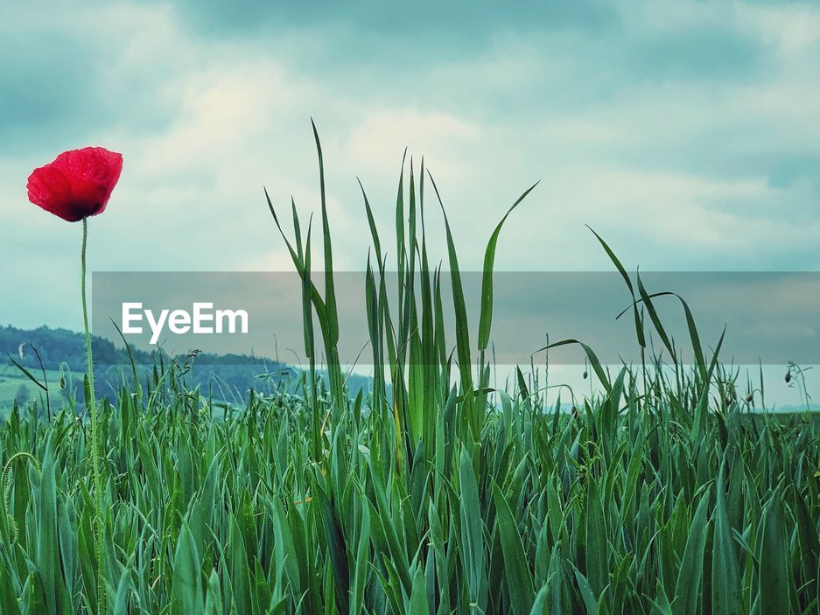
1. What's the distance from my viewpoint to the red poppy flower? Report lengths in millimeters. Tell me briefly.
Approximately 797mm.
2. Distance of the poppy stem from the lens? Report lengths in millimeters. Tell me briefly.
Roughly 702mm.
3. Is point (424, 356) further away from the camera than point (74, 179)?
Yes
4. Checking: how far is the red poppy flower at (75, 182) from the poppy stem at (94, 433)? Report lengths in millimeters. Tell me briefly.
About 191mm, straight-line.
